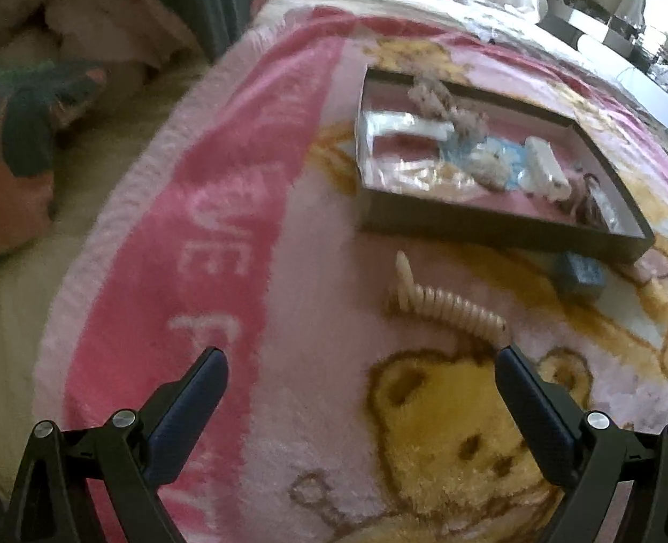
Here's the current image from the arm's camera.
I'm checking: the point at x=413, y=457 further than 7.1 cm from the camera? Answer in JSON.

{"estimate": true}

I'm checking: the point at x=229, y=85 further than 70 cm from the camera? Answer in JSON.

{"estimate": false}

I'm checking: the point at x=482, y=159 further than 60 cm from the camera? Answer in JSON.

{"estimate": false}

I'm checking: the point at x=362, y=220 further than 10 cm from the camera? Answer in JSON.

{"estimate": true}

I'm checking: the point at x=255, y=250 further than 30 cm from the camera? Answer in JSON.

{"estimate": false}

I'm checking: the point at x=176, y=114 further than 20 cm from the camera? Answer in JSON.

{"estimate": true}

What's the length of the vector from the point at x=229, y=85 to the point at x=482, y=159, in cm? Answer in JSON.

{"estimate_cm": 29.5}

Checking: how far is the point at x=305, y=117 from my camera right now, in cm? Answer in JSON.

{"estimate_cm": 31.1}

